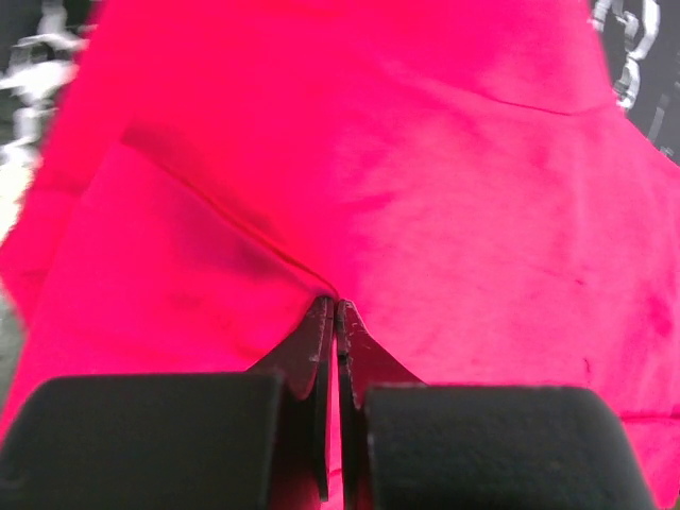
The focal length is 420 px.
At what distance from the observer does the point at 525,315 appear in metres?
0.273

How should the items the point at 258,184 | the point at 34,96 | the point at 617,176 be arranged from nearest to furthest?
the point at 34,96, the point at 258,184, the point at 617,176

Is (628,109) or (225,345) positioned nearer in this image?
(225,345)

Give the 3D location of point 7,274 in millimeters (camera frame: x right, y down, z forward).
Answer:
(-111, 5, 137)

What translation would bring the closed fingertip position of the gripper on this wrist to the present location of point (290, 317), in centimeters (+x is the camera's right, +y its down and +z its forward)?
(-2.0, 0.5, 2.7)

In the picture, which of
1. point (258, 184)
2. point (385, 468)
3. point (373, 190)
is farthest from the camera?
point (373, 190)

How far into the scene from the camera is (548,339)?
29.4cm

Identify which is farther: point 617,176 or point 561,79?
point 617,176

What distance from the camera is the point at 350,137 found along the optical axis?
0.180 m

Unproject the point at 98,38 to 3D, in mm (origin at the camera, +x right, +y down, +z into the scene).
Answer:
(-79, -71, 132)

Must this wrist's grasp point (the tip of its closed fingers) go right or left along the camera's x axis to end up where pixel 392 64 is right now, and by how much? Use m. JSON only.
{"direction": "right", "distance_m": 0.023}

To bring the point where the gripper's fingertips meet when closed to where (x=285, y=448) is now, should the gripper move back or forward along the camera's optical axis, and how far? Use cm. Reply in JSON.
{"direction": "back", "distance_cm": 10.5}

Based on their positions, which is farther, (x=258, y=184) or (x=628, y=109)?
(x=628, y=109)

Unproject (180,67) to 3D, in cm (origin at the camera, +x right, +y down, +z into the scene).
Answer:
(-5.7, -6.7, 14.5)

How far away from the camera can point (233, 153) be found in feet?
0.530

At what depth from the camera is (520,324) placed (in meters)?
0.273

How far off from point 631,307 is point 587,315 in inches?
2.46

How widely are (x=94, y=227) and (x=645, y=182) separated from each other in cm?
34.1

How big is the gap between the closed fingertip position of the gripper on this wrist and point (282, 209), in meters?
0.052

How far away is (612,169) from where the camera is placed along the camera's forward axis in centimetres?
26.6

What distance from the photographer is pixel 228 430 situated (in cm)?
3.2

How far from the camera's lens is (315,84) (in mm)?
166

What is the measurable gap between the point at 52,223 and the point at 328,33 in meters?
0.121

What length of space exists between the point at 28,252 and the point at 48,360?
0.040 metres

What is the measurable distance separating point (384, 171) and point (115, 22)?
4.60 inches

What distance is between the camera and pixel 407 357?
233mm

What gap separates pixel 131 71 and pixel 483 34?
14.0 cm
